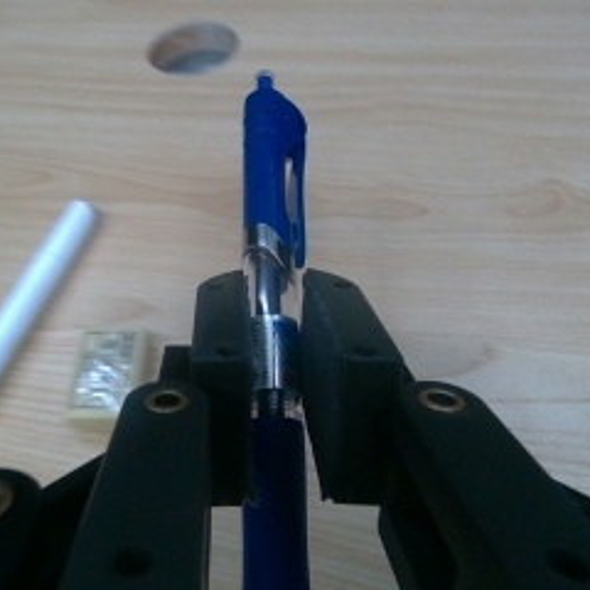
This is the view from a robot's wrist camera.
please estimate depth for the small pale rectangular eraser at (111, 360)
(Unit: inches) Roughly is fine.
7 inches
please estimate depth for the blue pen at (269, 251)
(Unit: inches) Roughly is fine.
5 inches
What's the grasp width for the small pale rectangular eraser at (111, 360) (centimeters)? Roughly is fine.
2 centimeters
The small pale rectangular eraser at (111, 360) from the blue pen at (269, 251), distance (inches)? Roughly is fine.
3 inches
